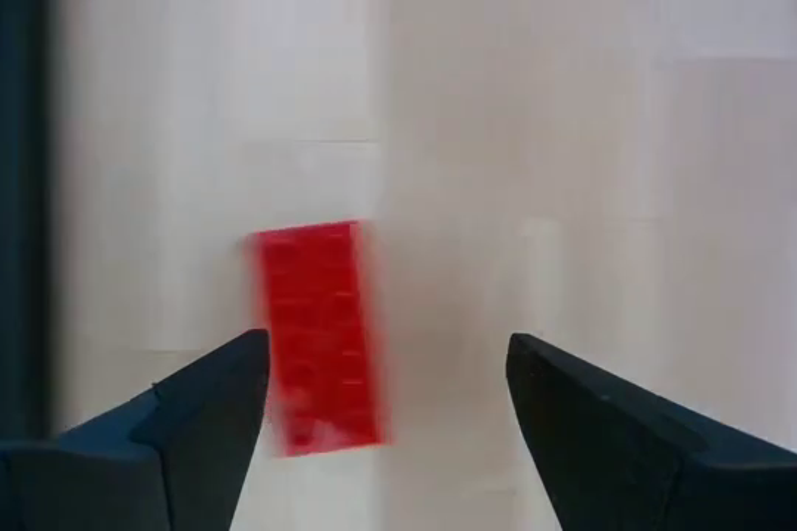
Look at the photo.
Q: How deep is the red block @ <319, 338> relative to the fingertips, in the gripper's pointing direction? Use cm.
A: 2.0cm.
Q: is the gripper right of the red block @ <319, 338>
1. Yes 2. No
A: 1. Yes
